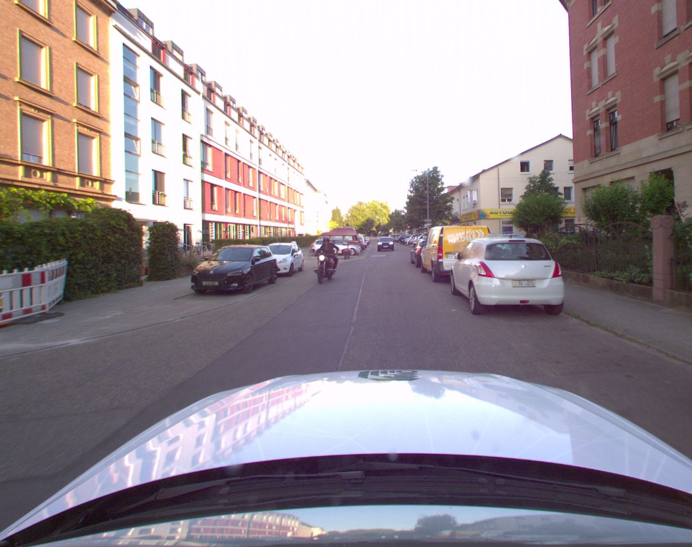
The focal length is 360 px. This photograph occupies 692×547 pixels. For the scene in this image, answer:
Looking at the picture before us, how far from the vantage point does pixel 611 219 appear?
27.1ft

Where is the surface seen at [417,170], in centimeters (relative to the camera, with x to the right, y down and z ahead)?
(797, -1116, 3833)

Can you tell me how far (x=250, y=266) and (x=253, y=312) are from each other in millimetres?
3997

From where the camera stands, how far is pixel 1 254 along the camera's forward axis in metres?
9.02

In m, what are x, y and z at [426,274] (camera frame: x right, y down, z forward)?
(3.24, 0.03, 14.18)

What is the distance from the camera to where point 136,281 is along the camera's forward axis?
44.1ft

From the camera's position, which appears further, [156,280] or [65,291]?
[156,280]

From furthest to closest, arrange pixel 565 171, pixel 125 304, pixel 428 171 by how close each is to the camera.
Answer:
pixel 428 171 → pixel 565 171 → pixel 125 304

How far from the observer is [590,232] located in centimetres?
1075

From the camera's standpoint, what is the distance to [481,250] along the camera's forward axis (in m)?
6.94

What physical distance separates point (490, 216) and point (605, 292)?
31383mm

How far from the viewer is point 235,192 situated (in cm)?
4028

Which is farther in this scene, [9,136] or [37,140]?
[37,140]

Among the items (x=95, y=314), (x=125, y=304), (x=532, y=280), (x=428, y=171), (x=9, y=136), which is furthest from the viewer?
(x=428, y=171)

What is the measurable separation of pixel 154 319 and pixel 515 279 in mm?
7444

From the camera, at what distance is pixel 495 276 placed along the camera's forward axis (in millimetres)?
6461

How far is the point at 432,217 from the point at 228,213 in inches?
881

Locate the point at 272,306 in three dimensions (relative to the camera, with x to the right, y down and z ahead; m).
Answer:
(-1.70, 0.74, 9.12)

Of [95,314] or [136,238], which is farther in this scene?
[136,238]

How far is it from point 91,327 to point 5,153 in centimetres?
1386

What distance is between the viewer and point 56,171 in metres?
18.5

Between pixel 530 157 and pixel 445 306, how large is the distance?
118ft

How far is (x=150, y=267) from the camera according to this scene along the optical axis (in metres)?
17.9
